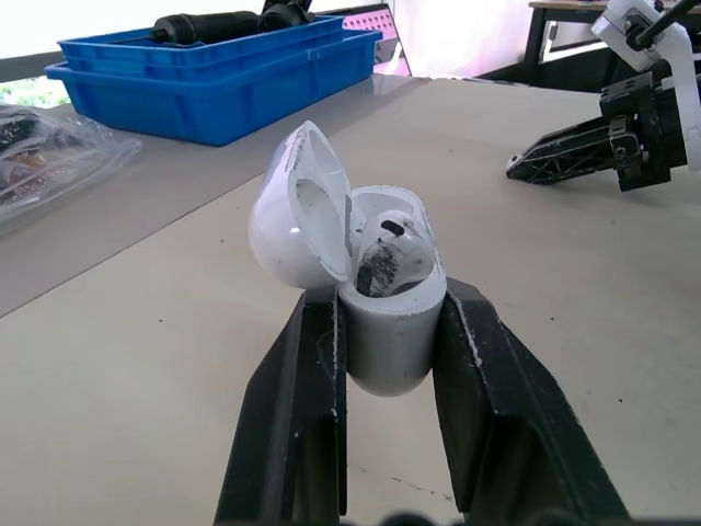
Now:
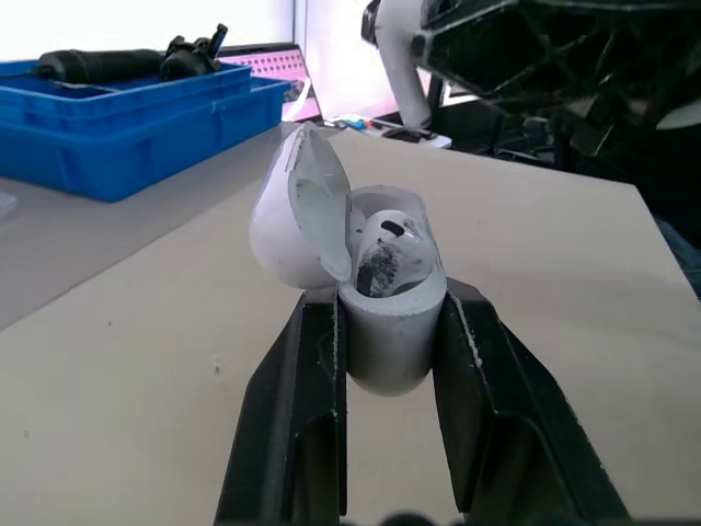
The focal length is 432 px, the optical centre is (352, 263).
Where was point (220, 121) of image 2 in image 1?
[315, 69]
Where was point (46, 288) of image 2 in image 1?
[168, 212]
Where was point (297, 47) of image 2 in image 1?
[386, 7]
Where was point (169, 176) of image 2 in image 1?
[269, 125]
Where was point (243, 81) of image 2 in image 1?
[336, 32]
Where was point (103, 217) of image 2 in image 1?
[212, 158]
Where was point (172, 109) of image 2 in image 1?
[271, 57]
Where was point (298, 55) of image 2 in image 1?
[387, 14]
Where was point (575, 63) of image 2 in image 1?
moved
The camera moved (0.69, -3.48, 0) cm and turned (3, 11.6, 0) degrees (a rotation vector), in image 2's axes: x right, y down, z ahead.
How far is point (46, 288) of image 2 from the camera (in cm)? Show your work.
In image 1: (168, 212)
Lens distortion: small
With the camera's turn undone = (168, 212) rotated by (-3, -11.6, 0) degrees = (55, 230)
Shift in y = 230 − 288 = -58 px
Pixels from centre = 230 − 263 = -33 px
Depth = (focal length × move down − pixels from centre × move ahead) ÷ shift = (432 × (-3.48) − (-33) × 0) ÷ (-58) = (-1503.36 − 0) ÷ (-58) = -1503.36 ÷ (-58) = 25.9 cm
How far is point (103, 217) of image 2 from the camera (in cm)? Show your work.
In image 1: (212, 158)
Lens distortion: small
With the camera's turn undone = (212, 158) rotated by (-3, -11.6, 0) degrees = (109, 173)
Shift in y = 173 − 217 = -44 px
Pixels from centre = 173 − 263 = -90 px
Depth = (focal length × move down − pixels from centre × move ahead) ÷ shift = (432 × (-3.48) − (-90) × 0) ÷ (-44) = (-1503.36 − 0) ÷ (-44) = -1503.36 ÷ (-44) = 34.2 cm
